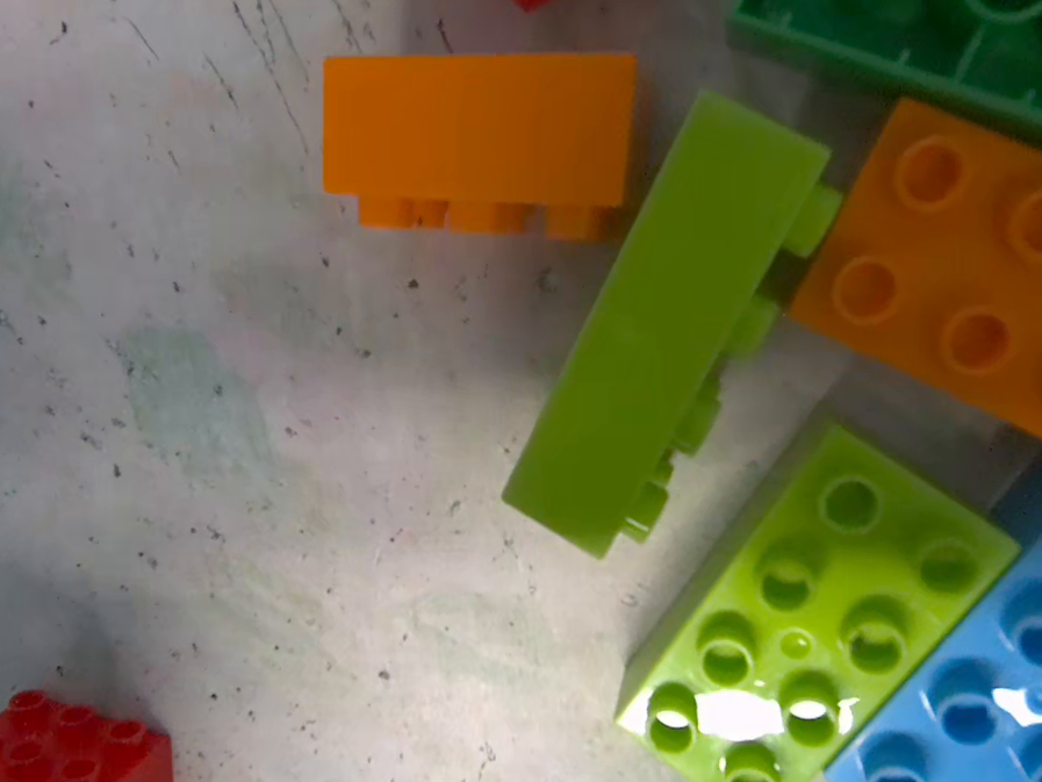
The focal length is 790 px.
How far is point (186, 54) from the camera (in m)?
0.168
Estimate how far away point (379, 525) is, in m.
0.175
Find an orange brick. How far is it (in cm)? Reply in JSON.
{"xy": [1021, 281], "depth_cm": 10.8}
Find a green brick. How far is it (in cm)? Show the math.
Position in the image: (850, 567)
Opposite edges: (688, 777), (921, 478)
Span in the image = √((921 - 688)² + (777 - 478)²) = 379 px
True span ≈ 6.2 cm
Depth = focal length · true span / span in the image = 790 · 6.2 / 379 = 12.9 cm
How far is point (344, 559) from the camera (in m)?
0.180
